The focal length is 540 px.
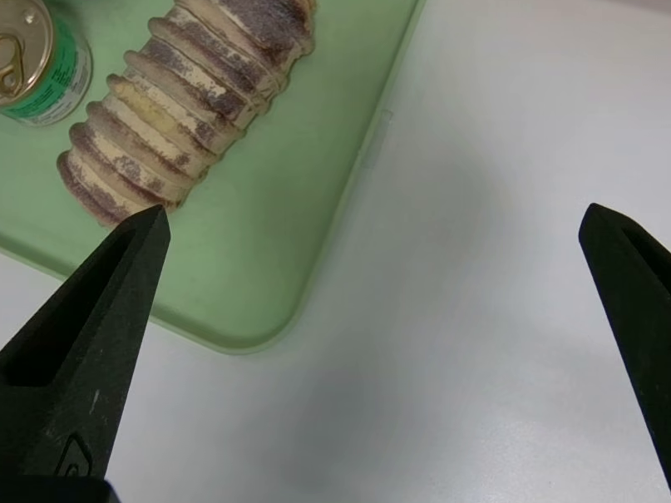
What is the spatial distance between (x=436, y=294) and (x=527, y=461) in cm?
8.3

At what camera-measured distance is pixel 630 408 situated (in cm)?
23.6

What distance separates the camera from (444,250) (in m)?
0.26

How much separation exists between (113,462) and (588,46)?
0.31 m

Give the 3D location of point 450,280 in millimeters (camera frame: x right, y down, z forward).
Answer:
(54, 14, 256)

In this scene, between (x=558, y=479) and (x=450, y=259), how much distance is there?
4.21 inches

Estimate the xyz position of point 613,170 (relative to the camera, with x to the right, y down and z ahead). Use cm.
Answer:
(12.8, -3.8, 25.0)

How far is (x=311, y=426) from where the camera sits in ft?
0.85

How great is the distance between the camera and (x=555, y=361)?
24.4 cm

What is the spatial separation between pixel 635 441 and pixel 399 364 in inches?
4.16

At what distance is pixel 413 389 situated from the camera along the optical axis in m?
0.25

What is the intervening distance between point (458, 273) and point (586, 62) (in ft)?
0.39

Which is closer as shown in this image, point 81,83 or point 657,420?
point 657,420

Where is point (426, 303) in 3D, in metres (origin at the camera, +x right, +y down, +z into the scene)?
(0.043, 0.024, 0.257)

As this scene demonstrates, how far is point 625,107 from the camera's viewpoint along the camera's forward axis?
9.93 inches

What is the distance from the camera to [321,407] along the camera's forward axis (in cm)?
25.9

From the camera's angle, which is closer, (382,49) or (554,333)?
(554,333)

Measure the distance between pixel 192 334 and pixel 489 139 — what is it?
0.17 metres

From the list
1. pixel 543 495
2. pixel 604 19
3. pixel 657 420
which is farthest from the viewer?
pixel 604 19

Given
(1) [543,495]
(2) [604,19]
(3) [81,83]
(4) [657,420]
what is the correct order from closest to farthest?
(4) [657,420]
(1) [543,495]
(2) [604,19]
(3) [81,83]

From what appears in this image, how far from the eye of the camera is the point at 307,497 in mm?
255

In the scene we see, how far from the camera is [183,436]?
0.27 metres
